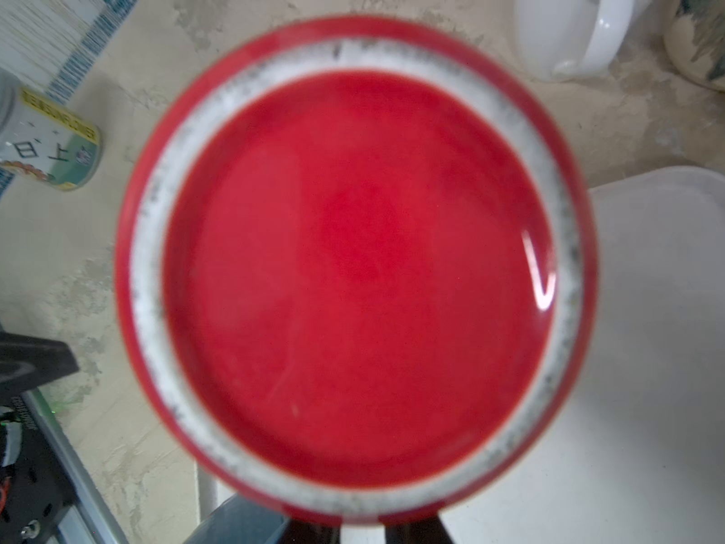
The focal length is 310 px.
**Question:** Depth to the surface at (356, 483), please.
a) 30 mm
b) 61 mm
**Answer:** b)

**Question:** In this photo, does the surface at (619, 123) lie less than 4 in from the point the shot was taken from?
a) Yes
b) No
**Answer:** b)

